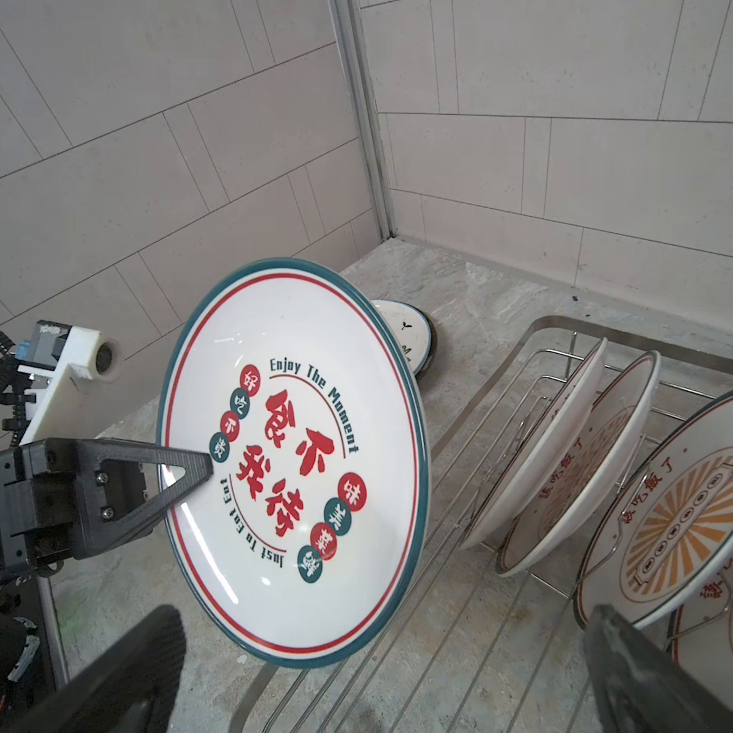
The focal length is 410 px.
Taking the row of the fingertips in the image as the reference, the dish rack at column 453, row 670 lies below it.
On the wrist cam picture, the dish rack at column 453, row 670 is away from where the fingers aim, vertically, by 23.2 centimetres down.
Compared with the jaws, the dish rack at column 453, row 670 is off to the right.
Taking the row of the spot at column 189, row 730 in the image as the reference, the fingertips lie above it.
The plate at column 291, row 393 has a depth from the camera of 22.7 centimetres.
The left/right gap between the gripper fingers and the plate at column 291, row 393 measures 4.3 centimetres left.
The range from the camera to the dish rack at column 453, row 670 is 31.7 centimetres.
